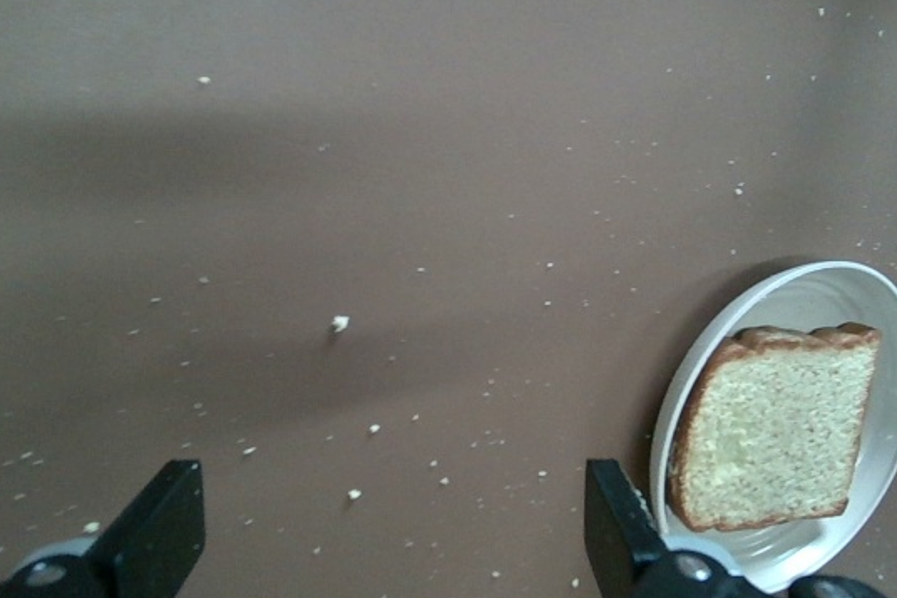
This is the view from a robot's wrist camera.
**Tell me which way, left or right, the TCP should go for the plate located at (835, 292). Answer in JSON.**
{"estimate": "right"}

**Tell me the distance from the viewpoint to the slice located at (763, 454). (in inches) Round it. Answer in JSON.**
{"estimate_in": 14}

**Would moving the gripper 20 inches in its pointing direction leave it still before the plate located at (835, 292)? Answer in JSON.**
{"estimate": false}

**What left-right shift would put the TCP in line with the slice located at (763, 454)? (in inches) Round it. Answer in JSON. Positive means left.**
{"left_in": -7}

